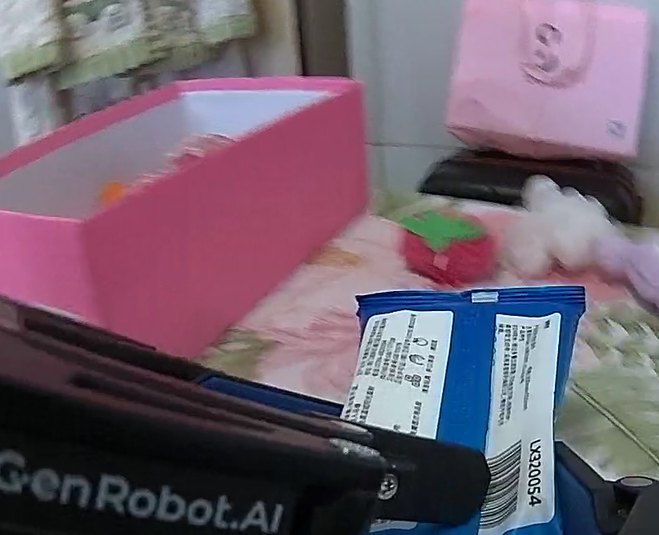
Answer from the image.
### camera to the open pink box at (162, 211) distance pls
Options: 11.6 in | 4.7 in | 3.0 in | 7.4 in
11.6 in

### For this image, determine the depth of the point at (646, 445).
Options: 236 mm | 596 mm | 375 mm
236 mm

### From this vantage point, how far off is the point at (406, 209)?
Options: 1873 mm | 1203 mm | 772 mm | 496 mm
496 mm

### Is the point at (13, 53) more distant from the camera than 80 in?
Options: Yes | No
No

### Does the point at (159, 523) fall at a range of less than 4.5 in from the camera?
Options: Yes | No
Yes

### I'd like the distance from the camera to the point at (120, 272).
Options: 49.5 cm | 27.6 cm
27.6 cm

